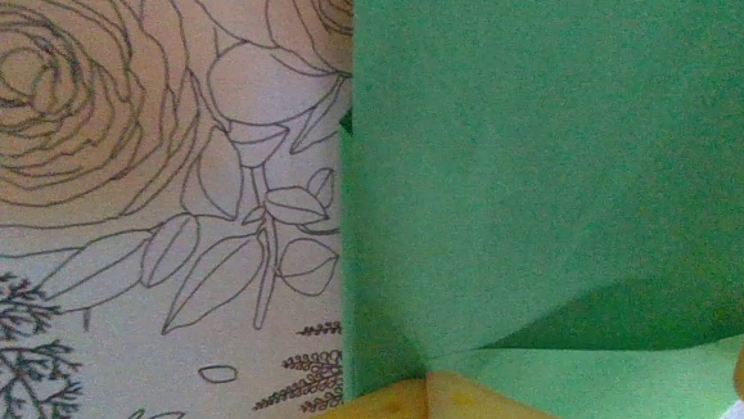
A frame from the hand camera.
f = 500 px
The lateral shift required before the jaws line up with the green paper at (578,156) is 2.8 centimetres right.
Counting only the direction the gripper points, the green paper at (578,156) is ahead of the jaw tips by 1.8 centimetres.
